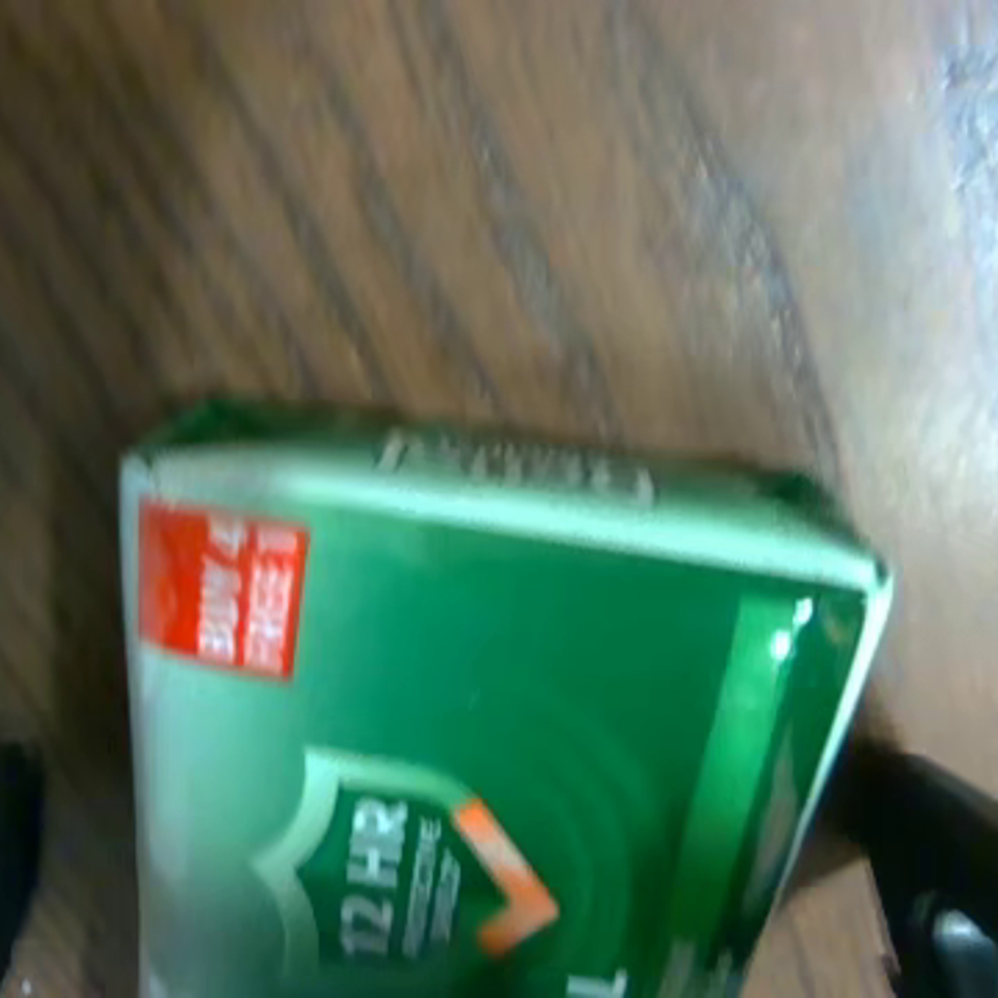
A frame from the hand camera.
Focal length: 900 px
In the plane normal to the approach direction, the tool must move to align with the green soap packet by 0.4 cm to the right and 3.6 cm up.
